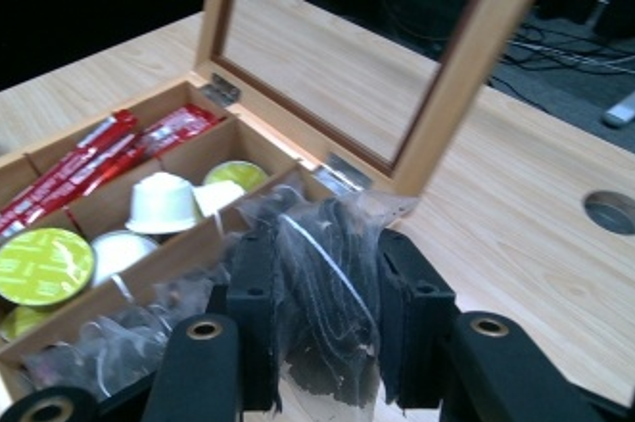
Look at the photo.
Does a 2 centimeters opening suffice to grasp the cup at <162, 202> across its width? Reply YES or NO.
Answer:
NO
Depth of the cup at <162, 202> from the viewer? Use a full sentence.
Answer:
Relative to the camera, the cup at <162, 202> sits at a depth of 27.1 centimeters.
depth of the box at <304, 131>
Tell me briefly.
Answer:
The depth at the box at <304, 131> is 29.0 centimeters.
